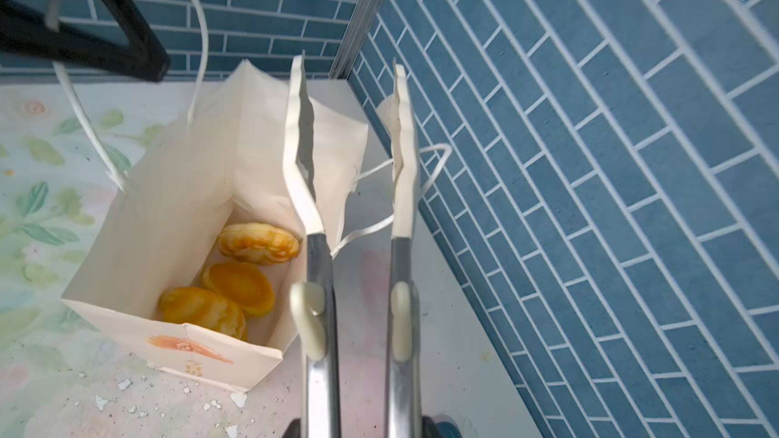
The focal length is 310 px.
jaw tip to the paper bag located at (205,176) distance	266 mm
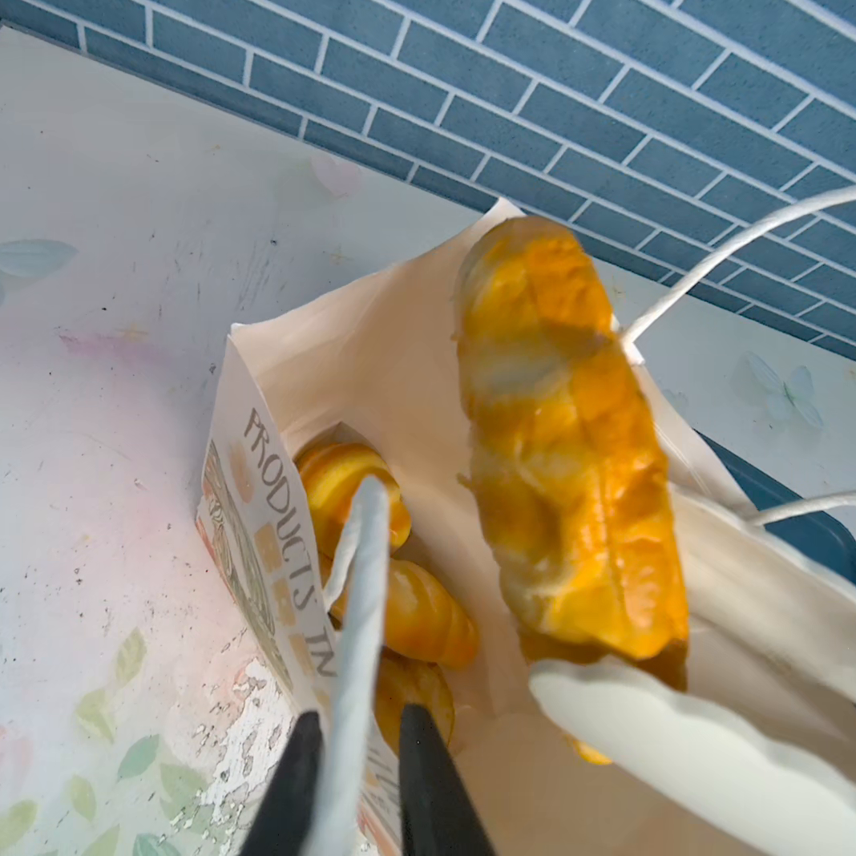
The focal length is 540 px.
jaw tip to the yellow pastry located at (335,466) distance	223 mm
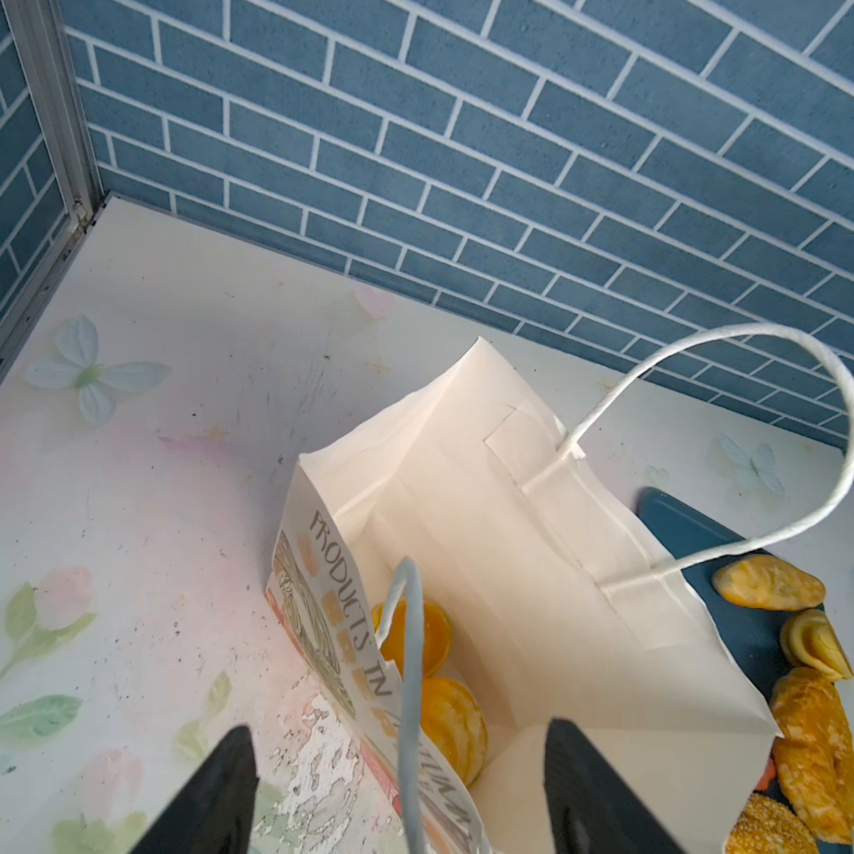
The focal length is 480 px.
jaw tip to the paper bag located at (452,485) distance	208 mm
